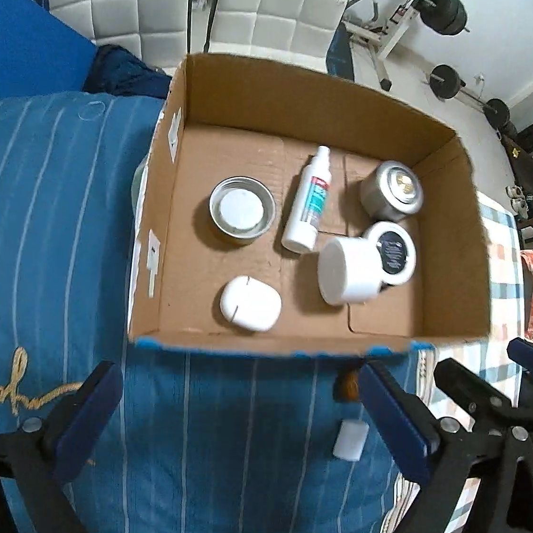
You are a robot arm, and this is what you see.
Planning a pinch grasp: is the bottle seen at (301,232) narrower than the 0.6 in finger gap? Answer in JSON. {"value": false}
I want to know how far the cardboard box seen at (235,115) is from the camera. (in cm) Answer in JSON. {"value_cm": 29.5}
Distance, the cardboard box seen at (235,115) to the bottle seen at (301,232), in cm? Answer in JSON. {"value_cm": 15.5}
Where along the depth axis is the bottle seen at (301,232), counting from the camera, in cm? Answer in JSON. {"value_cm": 28.1}
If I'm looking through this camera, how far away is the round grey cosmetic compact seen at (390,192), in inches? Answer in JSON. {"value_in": 10.8}
